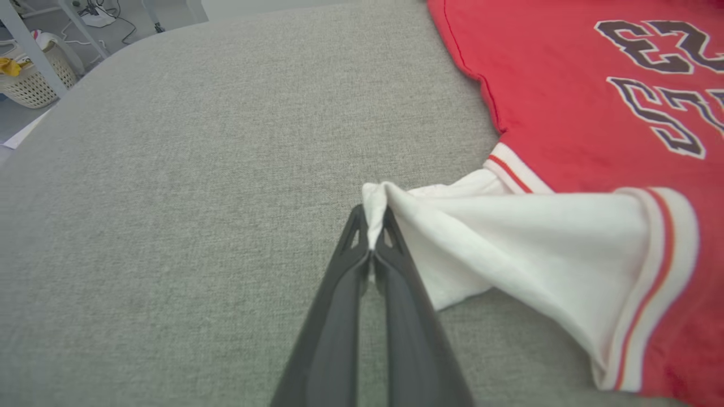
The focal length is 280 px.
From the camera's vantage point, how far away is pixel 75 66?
896mm

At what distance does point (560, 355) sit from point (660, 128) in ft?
0.44

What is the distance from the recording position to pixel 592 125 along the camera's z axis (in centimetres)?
14.4

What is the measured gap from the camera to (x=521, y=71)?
0.17 meters

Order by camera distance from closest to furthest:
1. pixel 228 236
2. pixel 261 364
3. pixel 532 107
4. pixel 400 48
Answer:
pixel 261 364 → pixel 228 236 → pixel 532 107 → pixel 400 48

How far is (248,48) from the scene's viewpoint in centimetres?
22.9

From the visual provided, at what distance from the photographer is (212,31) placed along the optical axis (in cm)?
26.7

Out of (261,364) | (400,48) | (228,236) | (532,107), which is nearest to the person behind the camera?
(261,364)

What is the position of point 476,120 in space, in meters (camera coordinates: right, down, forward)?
(0.066, -0.042, 0.155)

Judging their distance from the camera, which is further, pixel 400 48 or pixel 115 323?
pixel 400 48

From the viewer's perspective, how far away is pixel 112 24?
3.896ft

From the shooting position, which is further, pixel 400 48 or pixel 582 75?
pixel 400 48

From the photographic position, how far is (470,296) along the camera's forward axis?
0.353ft

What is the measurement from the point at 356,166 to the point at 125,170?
13.7 cm

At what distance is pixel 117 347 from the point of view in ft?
0.35

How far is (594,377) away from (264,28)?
12.69 inches

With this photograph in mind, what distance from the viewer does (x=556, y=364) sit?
0.09 meters

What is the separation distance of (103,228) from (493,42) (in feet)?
0.87

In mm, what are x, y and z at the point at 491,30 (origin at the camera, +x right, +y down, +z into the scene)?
(98, -123, 203)

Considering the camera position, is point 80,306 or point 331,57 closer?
point 80,306

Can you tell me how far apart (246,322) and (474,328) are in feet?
0.29

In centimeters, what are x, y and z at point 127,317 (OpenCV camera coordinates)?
(-9.7, 5.2, 11.1)

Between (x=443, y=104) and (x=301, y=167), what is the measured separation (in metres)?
0.09
